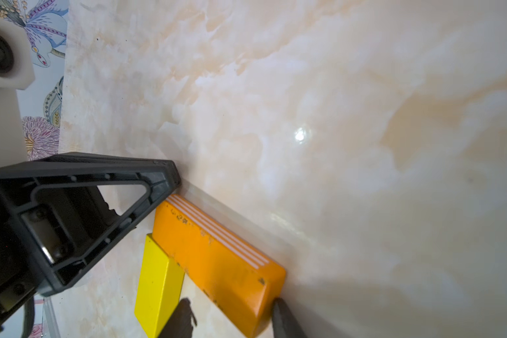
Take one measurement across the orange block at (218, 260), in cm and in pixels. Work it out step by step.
Real size ≈ 3.3 cm
Edge pixels: (194, 283), (241, 239)
Apparent size = √((241 - 194)² + (283 - 239)²) = 64 px
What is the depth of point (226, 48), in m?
0.117
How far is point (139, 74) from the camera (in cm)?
18.3
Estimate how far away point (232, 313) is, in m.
0.095
